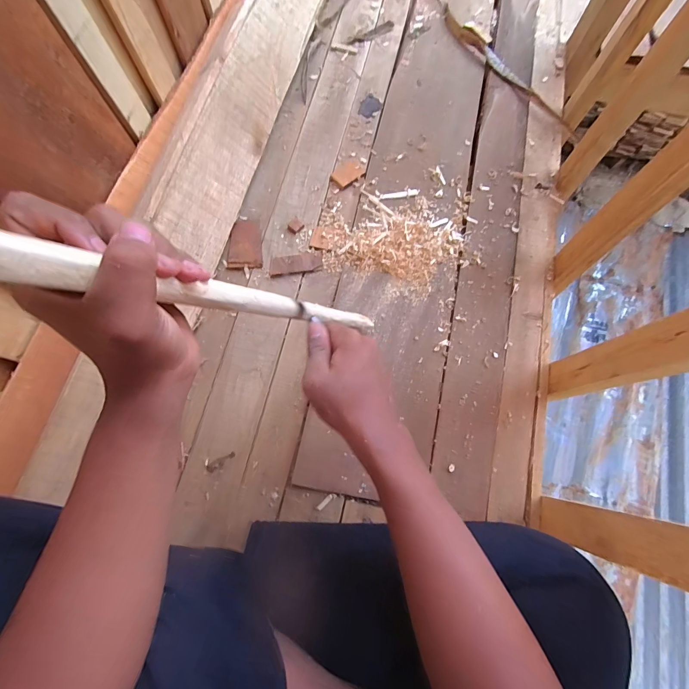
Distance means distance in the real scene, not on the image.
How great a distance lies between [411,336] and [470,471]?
0.729ft

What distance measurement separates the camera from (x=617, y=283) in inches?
40.16

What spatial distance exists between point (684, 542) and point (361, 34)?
102.3cm

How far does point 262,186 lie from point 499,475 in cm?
63.9

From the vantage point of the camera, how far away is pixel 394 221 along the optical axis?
61.5 cm

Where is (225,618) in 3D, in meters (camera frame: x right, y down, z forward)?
(-0.115, 0.265, 0.334)

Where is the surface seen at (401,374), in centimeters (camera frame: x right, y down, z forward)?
(9.1, 4.8, 54.9)

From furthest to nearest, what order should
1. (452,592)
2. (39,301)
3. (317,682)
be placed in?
(317,682), (452,592), (39,301)

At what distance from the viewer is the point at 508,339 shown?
1.852ft

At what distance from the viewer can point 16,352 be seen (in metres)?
0.429

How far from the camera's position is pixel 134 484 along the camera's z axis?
0.733ft

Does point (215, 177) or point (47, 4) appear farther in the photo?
point (215, 177)

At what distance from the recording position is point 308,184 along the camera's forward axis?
658 millimetres

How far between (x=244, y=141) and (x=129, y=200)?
0.238 meters

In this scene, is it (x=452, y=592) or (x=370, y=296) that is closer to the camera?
(x=452, y=592)

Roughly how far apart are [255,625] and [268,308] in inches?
12.35

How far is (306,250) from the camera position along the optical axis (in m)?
0.612

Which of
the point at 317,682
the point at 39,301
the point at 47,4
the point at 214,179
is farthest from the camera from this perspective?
the point at 214,179

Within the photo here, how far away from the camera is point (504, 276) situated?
0.594 m

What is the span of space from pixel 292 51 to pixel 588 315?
102.3 cm

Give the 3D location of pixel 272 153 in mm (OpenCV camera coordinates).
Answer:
(-139, -369, 667)

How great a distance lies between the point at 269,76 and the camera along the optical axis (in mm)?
669

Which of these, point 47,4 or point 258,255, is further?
point 258,255
